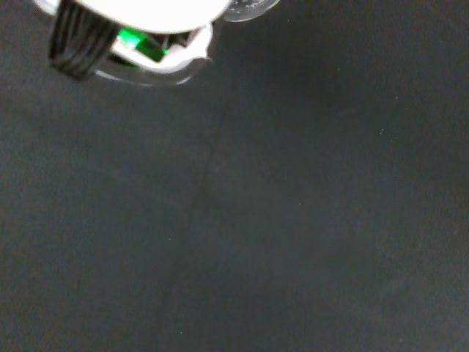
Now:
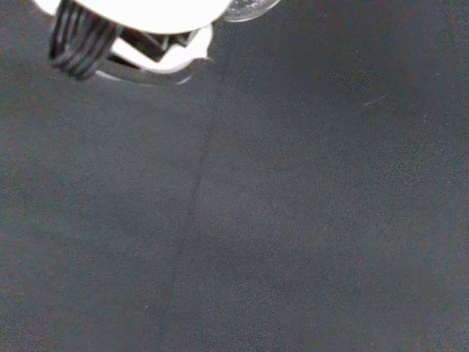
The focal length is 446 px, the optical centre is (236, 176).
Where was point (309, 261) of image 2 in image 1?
[286, 224]
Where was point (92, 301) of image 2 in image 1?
[132, 228]
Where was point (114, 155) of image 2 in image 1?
[154, 122]
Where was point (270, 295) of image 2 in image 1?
[256, 244]
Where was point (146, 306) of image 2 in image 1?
[169, 238]
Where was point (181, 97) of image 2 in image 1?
[206, 84]
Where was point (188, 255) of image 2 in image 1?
[202, 206]
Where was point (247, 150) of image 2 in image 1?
[251, 134]
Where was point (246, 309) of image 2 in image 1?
[239, 251]
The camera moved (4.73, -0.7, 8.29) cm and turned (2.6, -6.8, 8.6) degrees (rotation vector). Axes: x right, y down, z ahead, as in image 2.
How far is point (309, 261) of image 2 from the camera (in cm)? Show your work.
Same point in image 1: (286, 224)
Lens distortion: small
With the camera's turn undone = (286, 224) rotated by (-2.6, 6.8, -8.6) degrees = (349, 234)
Parallax in x = 349 - 309 = 40 px
Pixels from centre = 349 - 236 = 113 px
Depth = (focal length · move right - pixels from centre · move ahead) / parallax = (446 · 4.73 - 113 · 8.29) / 40 = (2109.58 - 936.77) / 40 = 1172.81 / 40 = 29.3 cm
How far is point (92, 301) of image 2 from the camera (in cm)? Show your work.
Same point in image 1: (132, 228)
Lens distortion: small
With the camera's turn undone = (132, 228) rotated by (-2.6, 6.8, -8.6) degrees = (196, 258)
Parallax in x = 196 - 92 = 104 px
Pixels from centre = 196 - 236 = -40 px
Depth = (focal length · move right - pixels from centre · move ahead) / parallax = (446 · 4.73 - (-40) · 8.29) / 104 = (2109.58 - (-331.6)) / 104 = 2441.18 / 104 = 23.5 cm
